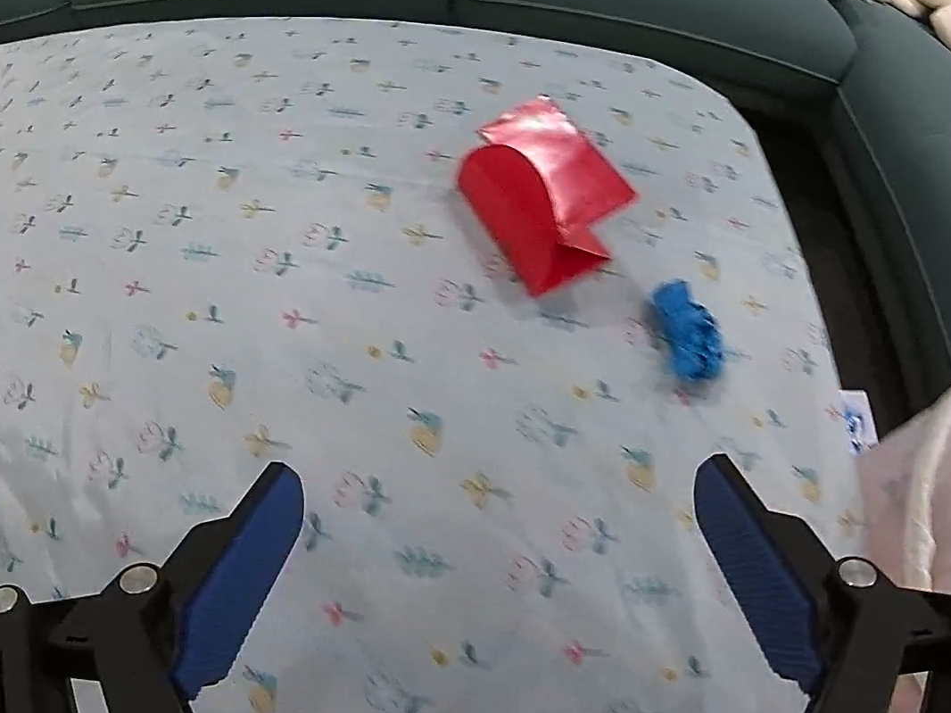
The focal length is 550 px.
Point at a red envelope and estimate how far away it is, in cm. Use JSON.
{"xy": [539, 182], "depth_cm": 26.8}
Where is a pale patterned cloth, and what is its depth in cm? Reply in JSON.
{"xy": [88, 279], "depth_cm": 24.5}
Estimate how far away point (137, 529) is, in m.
0.186
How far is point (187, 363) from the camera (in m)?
0.231
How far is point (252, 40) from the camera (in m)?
0.375
